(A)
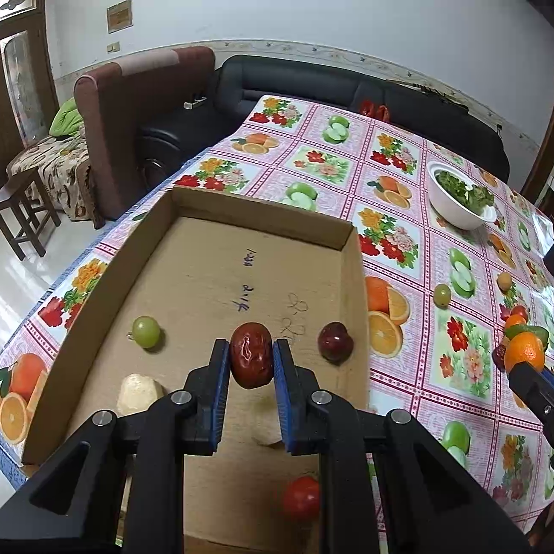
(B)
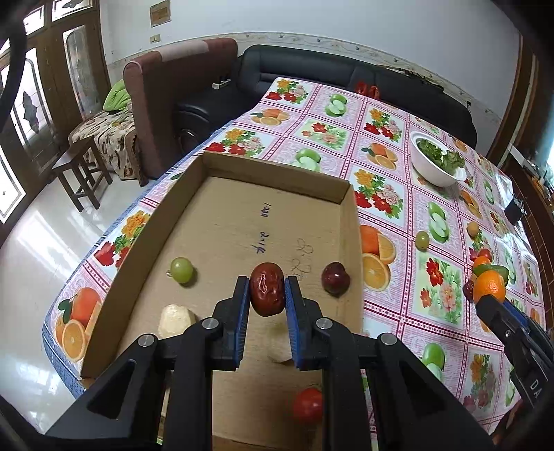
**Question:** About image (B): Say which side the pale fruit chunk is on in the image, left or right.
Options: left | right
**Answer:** left

